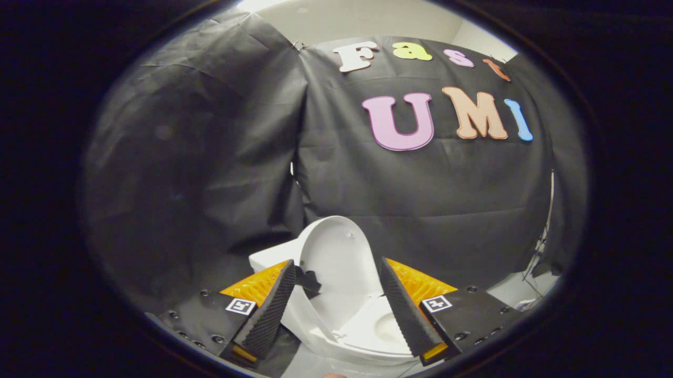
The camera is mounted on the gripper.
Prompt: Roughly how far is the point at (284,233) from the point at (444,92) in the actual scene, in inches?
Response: I'd say 38.8 inches.

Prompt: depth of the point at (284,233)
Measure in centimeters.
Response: About 57.6 centimeters.

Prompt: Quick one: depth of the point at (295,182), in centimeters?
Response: The depth is 71.6 centimeters.

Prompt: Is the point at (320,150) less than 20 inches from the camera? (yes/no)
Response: No

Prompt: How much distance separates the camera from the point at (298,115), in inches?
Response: It's 28.2 inches away.

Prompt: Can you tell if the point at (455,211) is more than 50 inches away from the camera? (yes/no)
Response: No

